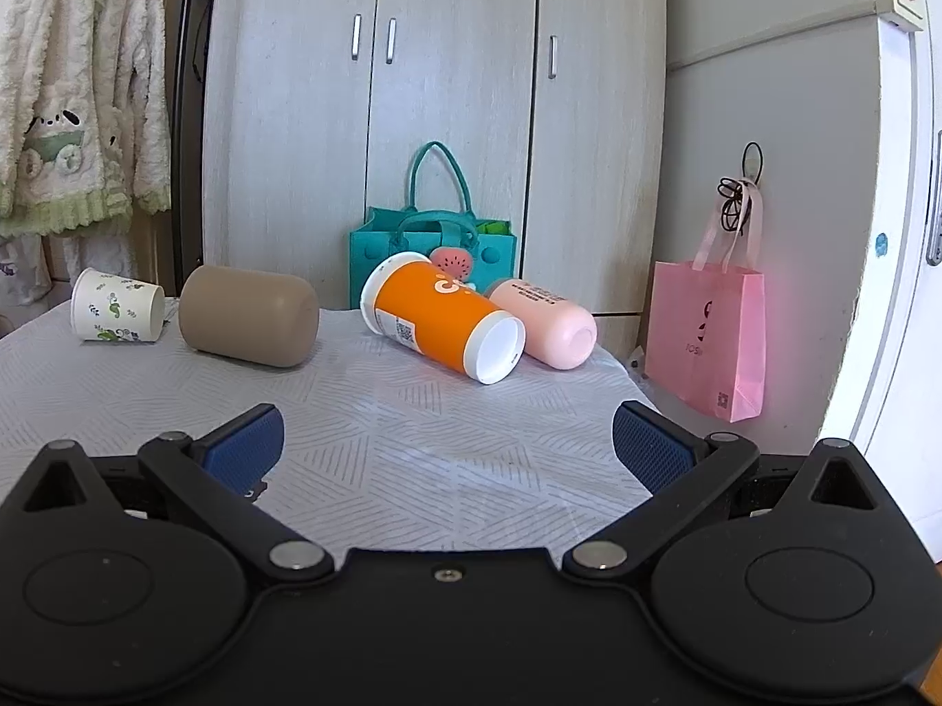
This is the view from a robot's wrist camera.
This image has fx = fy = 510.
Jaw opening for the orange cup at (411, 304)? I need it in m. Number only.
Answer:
0.069
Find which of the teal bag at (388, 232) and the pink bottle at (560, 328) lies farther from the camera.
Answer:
teal bag
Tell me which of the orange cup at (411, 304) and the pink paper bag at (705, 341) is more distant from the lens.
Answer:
pink paper bag
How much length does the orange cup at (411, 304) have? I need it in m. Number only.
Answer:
0.153
